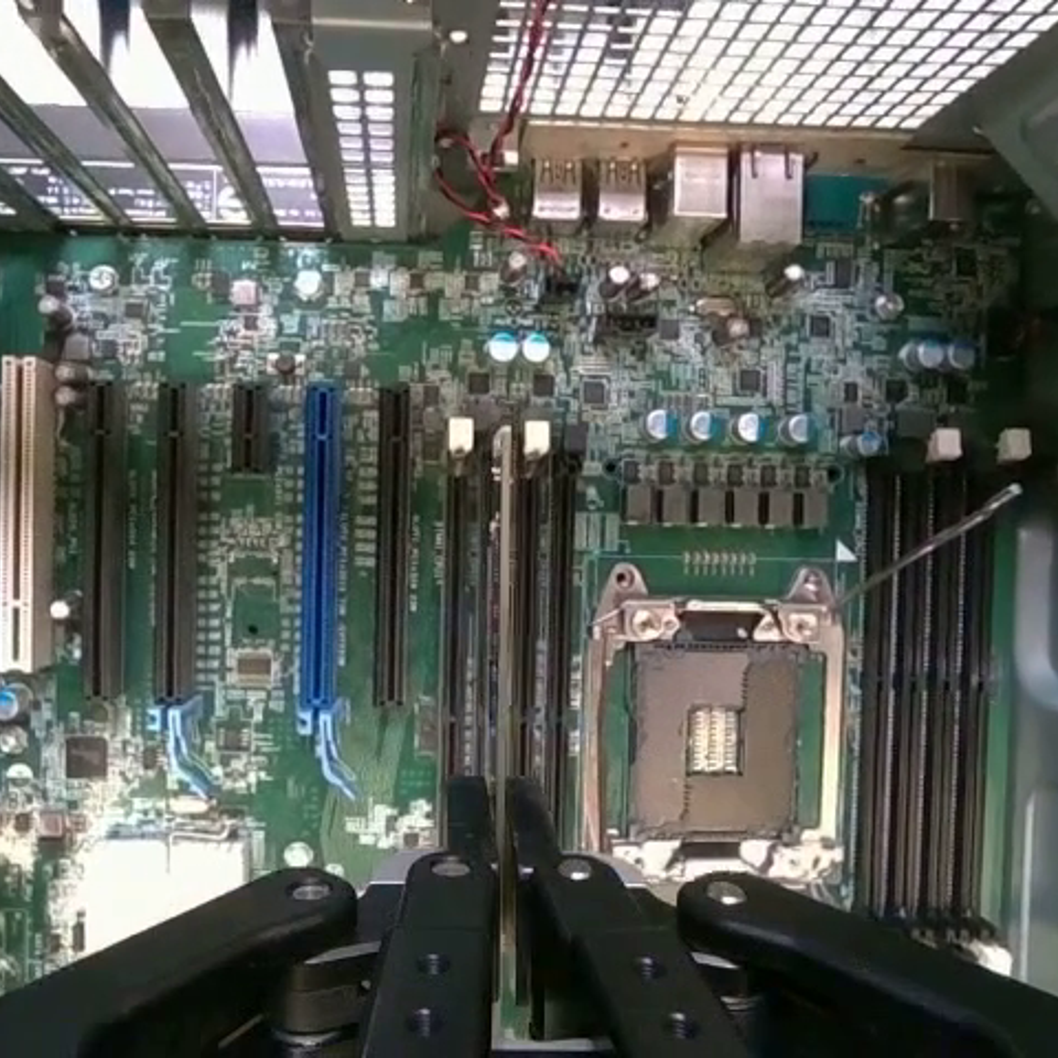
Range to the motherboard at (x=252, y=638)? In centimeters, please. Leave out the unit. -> 25
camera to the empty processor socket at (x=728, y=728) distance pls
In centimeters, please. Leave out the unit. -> 25
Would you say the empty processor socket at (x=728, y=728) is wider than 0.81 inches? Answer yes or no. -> yes
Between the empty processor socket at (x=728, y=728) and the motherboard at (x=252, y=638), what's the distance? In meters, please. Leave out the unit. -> 0.14
